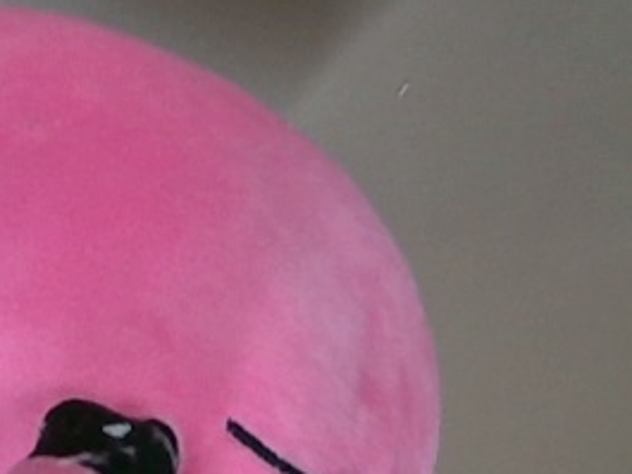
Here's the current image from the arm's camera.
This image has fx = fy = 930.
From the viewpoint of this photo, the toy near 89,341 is 24.3 cm away.
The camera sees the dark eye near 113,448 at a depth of 19.0 cm.
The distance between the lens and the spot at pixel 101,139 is 28.5 cm.
